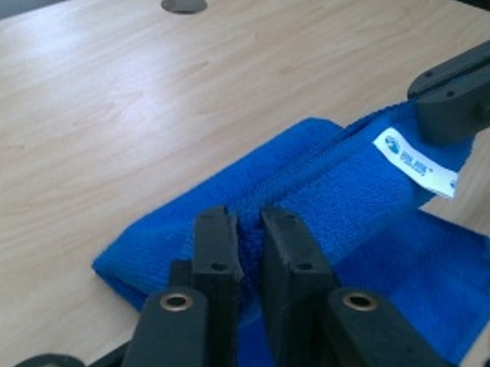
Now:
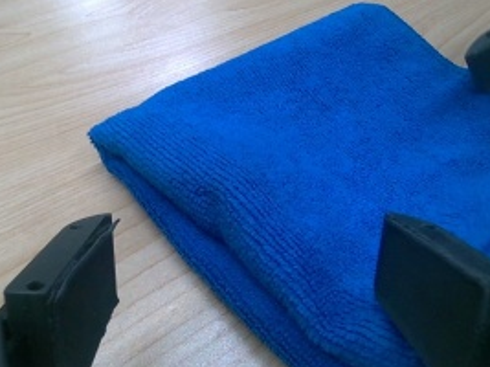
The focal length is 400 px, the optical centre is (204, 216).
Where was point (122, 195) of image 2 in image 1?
[129, 313]
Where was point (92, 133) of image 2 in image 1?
[101, 262]
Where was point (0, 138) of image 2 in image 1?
[12, 261]
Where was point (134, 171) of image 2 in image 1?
[141, 295]
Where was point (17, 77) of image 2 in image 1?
[18, 195]
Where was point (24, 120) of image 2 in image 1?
[31, 240]
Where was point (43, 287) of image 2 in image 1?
on the gripper
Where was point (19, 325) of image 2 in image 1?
on the gripper
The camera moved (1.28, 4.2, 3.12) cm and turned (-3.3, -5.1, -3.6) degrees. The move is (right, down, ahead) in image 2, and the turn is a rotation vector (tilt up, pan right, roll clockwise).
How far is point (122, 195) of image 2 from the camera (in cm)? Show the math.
Same point in image 1: (129, 313)
Lens distortion: small
With the camera's turn undone = (129, 313) rotated by (3.3, 5.1, 3.6) degrees = (161, 284)
Parallax in y = 284 - 195 = 89 px
Pixels from centre = 284 - 216 = 68 px
Depth = (focal length * move down - pixels from centre * move ahead) / parallax = (400 * 4.2 - 68 * 3.12) / 89 = (1680 - 212.16) / 89 = 1467.84 / 89 = 16.5 cm
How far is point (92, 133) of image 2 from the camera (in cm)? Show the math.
Same point in image 1: (101, 262)
Lens distortion: small
With the camera's turn undone = (101, 262) rotated by (3.3, 5.1, 3.6) degrees = (137, 233)
Parallax in y = 233 - 133 = 100 px
Pixels from centre = 233 - 216 = 17 px
Depth = (focal length * move down - pixels from centre * move ahead) / parallax = (400 * 4.2 - 17 * 3.12) / 100 = (1680 - 53.04) / 100 = 1626.96 / 100 = 16.3 cm
